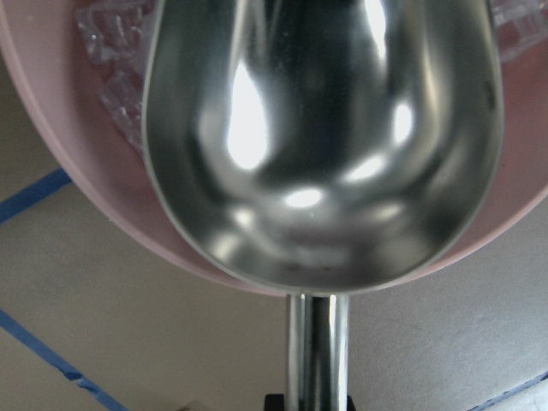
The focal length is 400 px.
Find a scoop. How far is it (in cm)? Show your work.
Position in the image: (322, 133)
Endpoints: (163, 205), (478, 205)
Span in pixels = 478 − 163 = 315 px
Actual span ≈ 8.9 cm
Distance from the camera = focal length × actual span / span in pixels = 400 × 8.9 / 315 = 11.3 cm
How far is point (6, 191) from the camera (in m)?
0.21
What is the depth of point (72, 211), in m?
0.23
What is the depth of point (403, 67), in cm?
11.0
